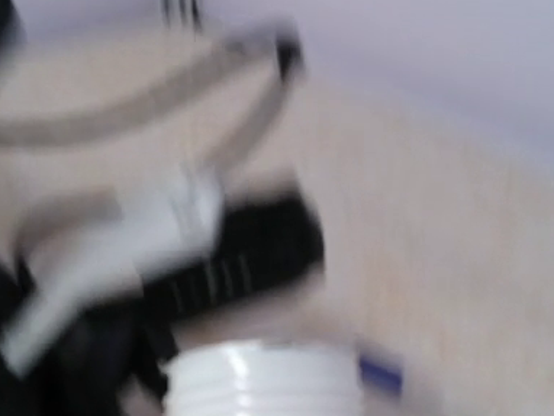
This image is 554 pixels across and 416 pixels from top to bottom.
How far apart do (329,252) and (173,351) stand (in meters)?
0.219

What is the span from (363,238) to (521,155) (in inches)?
9.13

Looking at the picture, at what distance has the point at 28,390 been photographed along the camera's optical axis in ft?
0.639

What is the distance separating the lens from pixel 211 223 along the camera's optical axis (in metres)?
0.198

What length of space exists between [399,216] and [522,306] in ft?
0.378

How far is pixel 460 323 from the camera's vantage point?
0.405m

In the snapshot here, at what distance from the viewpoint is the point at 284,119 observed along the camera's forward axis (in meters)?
0.638

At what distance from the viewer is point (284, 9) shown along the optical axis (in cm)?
81.1

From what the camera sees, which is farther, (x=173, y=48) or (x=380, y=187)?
(x=173, y=48)

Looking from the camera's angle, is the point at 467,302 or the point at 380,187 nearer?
the point at 467,302

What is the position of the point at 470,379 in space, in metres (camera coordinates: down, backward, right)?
(0.087, -0.367, 0.099)

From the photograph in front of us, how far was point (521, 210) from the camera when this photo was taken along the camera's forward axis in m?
0.517

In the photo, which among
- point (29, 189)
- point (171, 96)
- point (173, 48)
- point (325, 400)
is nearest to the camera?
point (325, 400)

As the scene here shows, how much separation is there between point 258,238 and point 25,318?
0.078 m

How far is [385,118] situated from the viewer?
2.130 ft

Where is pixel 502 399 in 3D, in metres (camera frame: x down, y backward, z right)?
(0.095, -0.355, 0.113)

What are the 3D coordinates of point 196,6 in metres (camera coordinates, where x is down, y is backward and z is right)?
(-0.261, -0.939, -0.104)

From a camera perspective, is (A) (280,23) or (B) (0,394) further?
(A) (280,23)

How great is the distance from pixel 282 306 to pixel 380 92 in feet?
1.258

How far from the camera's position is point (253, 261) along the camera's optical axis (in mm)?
201

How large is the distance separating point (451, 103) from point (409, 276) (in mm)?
283

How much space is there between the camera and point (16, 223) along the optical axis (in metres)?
0.477

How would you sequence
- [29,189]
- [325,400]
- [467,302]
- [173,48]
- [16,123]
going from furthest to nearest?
1. [173,48]
2. [16,123]
3. [29,189]
4. [467,302]
5. [325,400]
